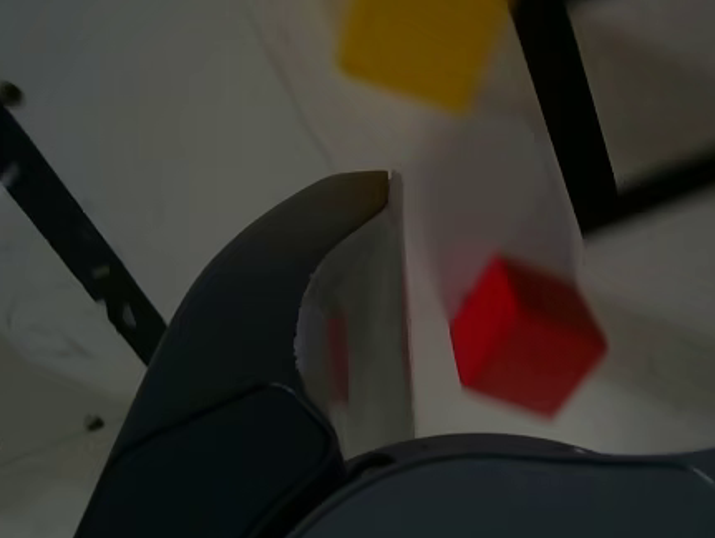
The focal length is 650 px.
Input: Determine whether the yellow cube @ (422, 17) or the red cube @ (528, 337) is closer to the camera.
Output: The yellow cube
